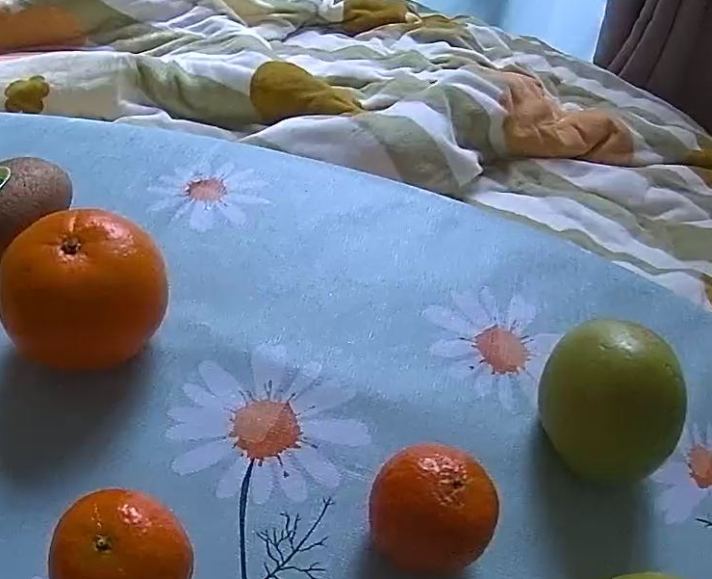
What's the distance to the point at <135, 82> from the camera position?
[a] 693 mm
[b] 1129 mm
=> a
Please compute the straight-line distance between the point at <261, 179> and the point at <672, 516>.
[a] 228 mm
[b] 59 mm
[c] 116 mm
=> a
the depth at the point at <414, 538>?
[a] 283 mm
[b] 70 mm
[c] 141 mm
[d] 35 mm
=> c
How far is the point at <261, 179> from me, looking through this camera?
[a] 183 mm
[b] 282 mm
[c] 667 mm
[d] 433 mm
=> b
